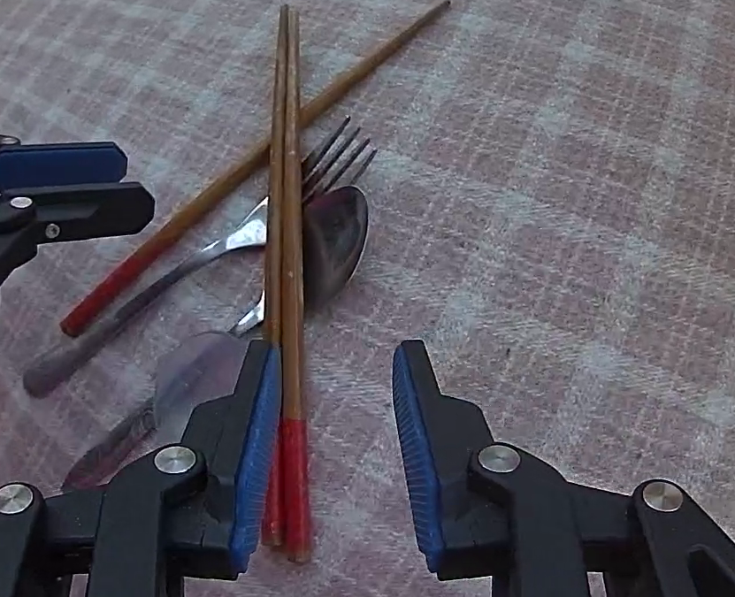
1. Quick one: the spot at pixel (617, 291) or the spot at pixel (64, 271), which is farther out from the camera?
spot at pixel (64, 271)
2. Quick one: the spot at pixel (446, 460) or the spot at pixel (530, 396), which is farther out from the camera?
spot at pixel (530, 396)
3. Quick one: the spot at pixel (452, 371) or the spot at pixel (311, 112), which is farther out from the camera?
spot at pixel (311, 112)
4. How far back from the lens is the spot at pixel (641, 433) (inches)? Round it. Number only.
6
5. Based on this photo, what's the distance between the spot at pixel (446, 460) and the spot at pixel (530, 396) (inches)? Round it. Number only.
4
6. Any idea how far the spot at pixel (617, 291) is from the spot at pixel (64, 271) (inches)? Round it. Number only.
9
